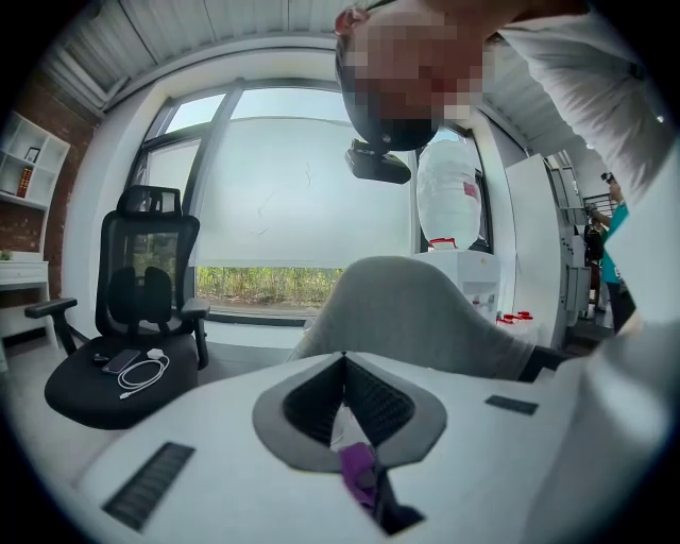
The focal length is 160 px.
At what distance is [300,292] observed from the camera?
104.8 cm

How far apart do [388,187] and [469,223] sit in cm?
78.5

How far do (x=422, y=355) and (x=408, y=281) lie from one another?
170 millimetres

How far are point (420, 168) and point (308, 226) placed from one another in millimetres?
730

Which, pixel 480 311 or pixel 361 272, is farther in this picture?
pixel 480 311

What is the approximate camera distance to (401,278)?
0.334m

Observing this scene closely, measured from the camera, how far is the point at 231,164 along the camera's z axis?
916 mm

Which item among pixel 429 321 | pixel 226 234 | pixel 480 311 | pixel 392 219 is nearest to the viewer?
pixel 429 321

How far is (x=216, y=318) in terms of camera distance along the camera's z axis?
86.8 cm

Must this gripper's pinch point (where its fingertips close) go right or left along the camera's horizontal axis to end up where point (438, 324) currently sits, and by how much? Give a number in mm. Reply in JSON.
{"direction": "right", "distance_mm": 207}

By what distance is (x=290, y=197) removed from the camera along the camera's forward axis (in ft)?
3.286

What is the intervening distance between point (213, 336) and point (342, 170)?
132.7 cm

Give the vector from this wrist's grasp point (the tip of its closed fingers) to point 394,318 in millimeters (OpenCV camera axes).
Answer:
(104, 41, 204)

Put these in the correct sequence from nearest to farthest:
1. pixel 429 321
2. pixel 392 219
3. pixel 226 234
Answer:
pixel 429 321 → pixel 226 234 → pixel 392 219

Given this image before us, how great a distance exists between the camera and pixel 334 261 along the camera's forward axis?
41.90 inches

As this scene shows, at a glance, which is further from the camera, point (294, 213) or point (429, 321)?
point (294, 213)

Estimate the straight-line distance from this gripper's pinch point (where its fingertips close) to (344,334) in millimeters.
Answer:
172

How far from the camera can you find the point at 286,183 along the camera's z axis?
99.3cm

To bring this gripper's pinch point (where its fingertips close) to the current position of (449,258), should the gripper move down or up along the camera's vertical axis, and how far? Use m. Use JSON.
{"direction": "up", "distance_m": 0.098}

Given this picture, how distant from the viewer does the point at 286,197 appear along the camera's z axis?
99.7 centimetres

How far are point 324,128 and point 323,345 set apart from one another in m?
1.496

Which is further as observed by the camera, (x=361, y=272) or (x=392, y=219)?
(x=392, y=219)

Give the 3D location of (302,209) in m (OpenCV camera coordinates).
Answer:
(-0.257, -0.421, 1.017)

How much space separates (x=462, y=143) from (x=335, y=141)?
3.052ft

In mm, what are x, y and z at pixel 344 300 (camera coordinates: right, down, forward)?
(8, 51, 291)

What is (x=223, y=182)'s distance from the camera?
91.6 cm

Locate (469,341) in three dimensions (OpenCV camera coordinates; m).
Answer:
(0.287, 0.155, 0.285)
